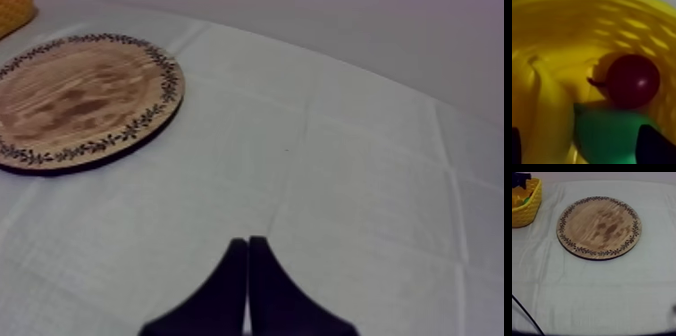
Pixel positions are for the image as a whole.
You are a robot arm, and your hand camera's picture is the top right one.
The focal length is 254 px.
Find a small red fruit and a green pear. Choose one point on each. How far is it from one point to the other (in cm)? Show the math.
Small red fruit: at (633, 80), depth ≈ 22.9 cm
Green pear: at (609, 141), depth ≈ 20.7 cm
Offset across the image ≈ 5.6 cm
Depth offset = 22.9 − 20.7 = 2.2 cm
Distance = √(offset across the image² + depth offset²) = √(5.6² + 2.2²) = 6.0 cm
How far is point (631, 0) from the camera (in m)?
0.185
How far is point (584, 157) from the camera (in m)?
0.228
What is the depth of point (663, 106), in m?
0.225
